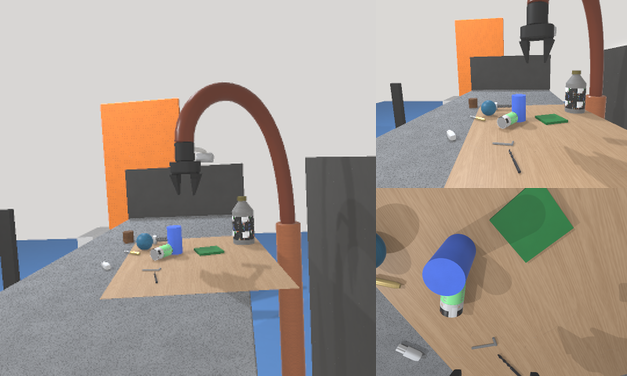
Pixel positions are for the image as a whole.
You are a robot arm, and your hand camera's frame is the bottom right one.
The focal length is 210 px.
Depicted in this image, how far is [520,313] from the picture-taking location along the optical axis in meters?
0.331

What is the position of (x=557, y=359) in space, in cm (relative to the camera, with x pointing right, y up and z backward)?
(10.1, -13.8, -37.9)

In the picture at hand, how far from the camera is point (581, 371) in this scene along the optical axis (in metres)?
0.394

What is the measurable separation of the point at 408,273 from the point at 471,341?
15.3 centimetres

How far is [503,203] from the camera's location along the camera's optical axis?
9.92 inches

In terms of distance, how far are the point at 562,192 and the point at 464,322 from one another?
0.236m

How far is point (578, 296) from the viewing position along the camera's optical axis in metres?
0.313

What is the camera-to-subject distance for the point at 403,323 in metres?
0.349

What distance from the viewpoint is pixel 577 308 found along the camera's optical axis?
1.061ft

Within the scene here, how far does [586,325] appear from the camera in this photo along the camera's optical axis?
1.113 ft

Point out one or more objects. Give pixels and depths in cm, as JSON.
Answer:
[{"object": "plug", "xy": [387, 283], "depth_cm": 30.0}, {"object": "battery", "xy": [452, 304], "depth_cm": 28.7}, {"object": "cylinder", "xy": [450, 265], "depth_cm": 20.6}, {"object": "tile", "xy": [531, 222], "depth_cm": 25.4}, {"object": "hex key", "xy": [486, 345], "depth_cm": 36.3}]

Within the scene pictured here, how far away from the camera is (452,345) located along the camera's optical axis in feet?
1.213

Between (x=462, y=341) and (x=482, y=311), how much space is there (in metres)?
0.076

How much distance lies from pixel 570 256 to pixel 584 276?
0.124 ft

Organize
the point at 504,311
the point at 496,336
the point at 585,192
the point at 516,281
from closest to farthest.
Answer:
the point at 585,192 < the point at 516,281 < the point at 504,311 < the point at 496,336

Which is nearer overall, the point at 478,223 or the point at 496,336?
the point at 478,223

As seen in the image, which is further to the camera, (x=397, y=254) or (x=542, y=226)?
(x=397, y=254)

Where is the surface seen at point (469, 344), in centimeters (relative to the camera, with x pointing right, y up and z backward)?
(-5.6, -10.9, -36.8)
